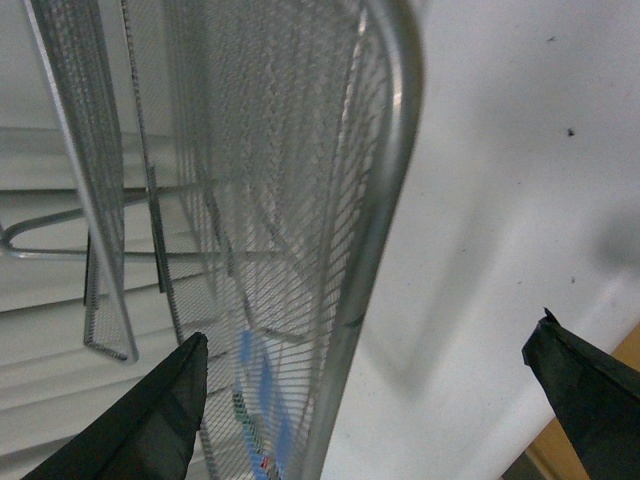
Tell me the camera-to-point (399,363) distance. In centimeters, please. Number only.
25.7

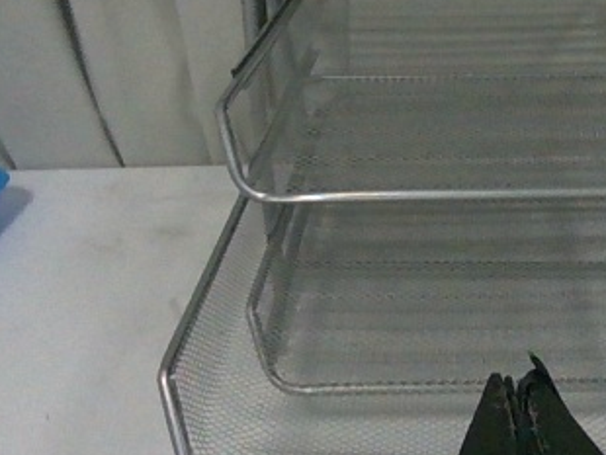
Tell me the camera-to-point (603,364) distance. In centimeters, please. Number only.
48.6

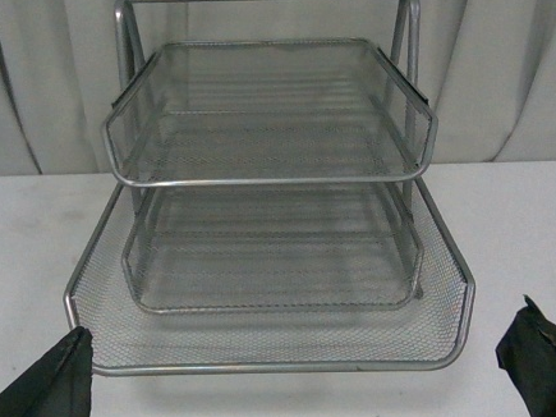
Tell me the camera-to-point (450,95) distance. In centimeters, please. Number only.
70.6

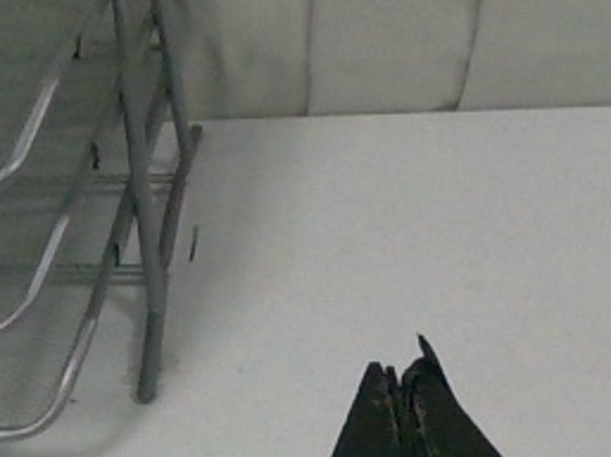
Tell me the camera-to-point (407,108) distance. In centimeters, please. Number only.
72.6

